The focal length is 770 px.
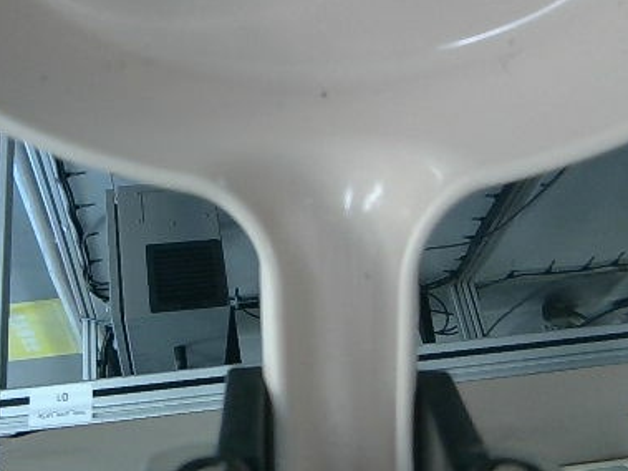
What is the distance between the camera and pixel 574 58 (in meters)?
0.17

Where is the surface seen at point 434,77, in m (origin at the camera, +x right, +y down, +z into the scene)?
(0.028, -0.037, 0.182)

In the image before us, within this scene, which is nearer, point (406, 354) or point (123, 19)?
point (406, 354)

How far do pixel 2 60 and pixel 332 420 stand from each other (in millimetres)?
99

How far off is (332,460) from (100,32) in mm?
112

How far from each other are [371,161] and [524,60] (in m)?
0.05

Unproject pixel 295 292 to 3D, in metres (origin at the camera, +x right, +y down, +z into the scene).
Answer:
(-0.004, 0.011, 0.149)

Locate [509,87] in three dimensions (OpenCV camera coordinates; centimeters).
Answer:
(4.3, -3.3, 17.2)

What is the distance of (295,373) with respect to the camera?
145 millimetres

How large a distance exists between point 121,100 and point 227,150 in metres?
0.03

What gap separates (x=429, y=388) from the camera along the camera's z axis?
140mm

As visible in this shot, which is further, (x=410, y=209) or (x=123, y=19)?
(x=123, y=19)

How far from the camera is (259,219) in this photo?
15.2cm

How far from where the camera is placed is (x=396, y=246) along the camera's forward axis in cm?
15.3

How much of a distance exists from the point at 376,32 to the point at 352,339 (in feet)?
0.27

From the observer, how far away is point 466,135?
163 mm

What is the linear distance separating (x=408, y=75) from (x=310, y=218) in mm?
50

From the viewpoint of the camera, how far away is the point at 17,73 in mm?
155

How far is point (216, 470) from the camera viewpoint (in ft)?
0.35

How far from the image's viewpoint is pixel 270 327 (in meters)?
0.15
